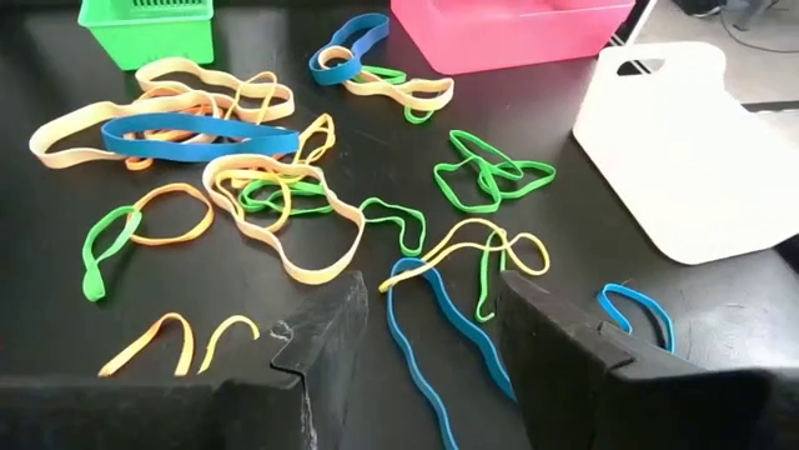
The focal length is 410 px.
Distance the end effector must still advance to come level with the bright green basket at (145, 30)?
About 31.9 centimetres
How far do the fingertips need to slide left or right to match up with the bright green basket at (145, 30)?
Left: 24.7 centimetres
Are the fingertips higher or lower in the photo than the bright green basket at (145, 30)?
Lower
